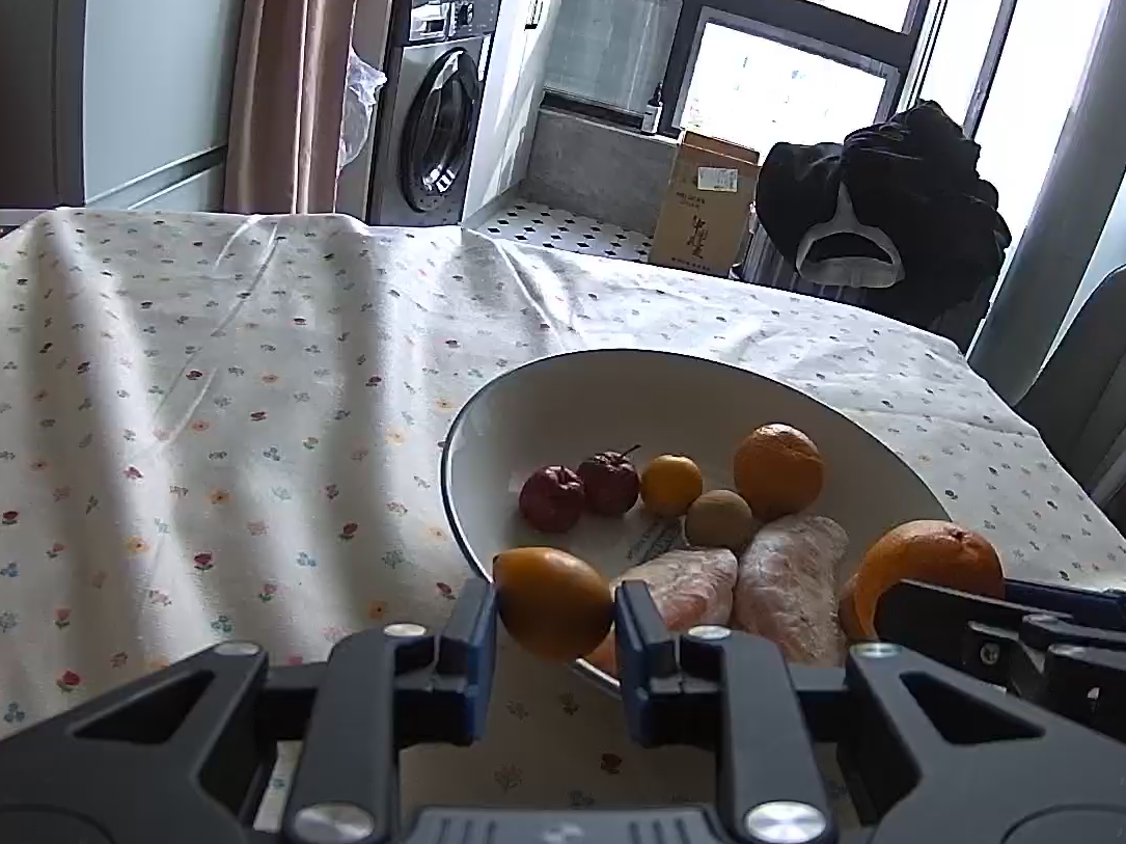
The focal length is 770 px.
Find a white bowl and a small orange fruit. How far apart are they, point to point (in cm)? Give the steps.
White bowl: at (565, 408), depth ≈ 32.1 cm
Small orange fruit: at (777, 459), depth ≈ 30.6 cm
Gap in the image plane ≈ 8.9 cm
Depth gap = 32.1 - 30.6 = 1.5 cm
Total distance = sqrt(gap in the image plane^2 + depth gap^2) = sqrt(8.9^2 + 1.5^2) = 9.0 cm
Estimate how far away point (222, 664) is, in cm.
8.5
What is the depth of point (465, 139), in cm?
201.2
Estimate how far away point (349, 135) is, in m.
1.453
